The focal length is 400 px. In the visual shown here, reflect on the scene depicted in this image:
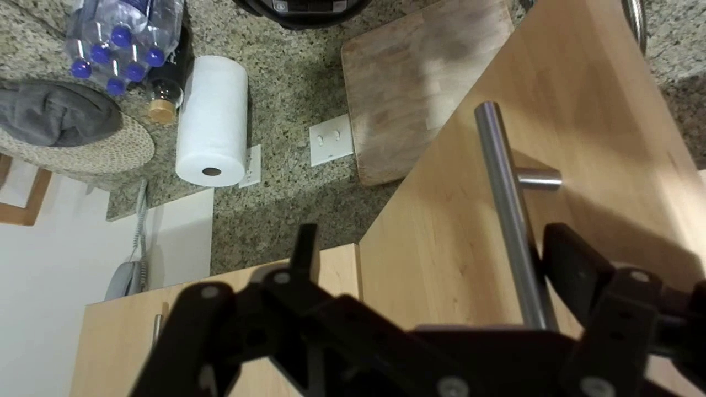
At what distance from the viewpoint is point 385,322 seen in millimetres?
89

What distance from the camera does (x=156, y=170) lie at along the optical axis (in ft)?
4.090

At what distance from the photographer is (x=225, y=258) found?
1.026 metres

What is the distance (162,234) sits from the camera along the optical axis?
3.923 ft

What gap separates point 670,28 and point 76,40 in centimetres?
110.4

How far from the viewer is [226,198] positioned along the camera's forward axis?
110.7 centimetres

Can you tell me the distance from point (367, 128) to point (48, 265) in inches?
49.90

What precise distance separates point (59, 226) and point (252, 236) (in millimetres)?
922

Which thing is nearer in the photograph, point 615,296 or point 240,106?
point 615,296

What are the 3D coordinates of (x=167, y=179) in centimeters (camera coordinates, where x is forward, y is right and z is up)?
(125.4, -58.2, 6.2)

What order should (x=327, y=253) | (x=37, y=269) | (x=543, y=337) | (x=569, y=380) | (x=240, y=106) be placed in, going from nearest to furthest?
(x=569, y=380) → (x=543, y=337) → (x=327, y=253) → (x=240, y=106) → (x=37, y=269)

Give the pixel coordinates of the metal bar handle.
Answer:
(513,214)

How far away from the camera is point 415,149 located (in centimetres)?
84.6

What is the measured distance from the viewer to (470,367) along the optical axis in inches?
3.28

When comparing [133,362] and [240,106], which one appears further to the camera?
[240,106]

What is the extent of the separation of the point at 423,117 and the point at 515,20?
28.0 cm

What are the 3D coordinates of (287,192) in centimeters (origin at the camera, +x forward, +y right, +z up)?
(101.3, -17.1, 1.7)

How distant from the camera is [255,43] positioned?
3.192 feet
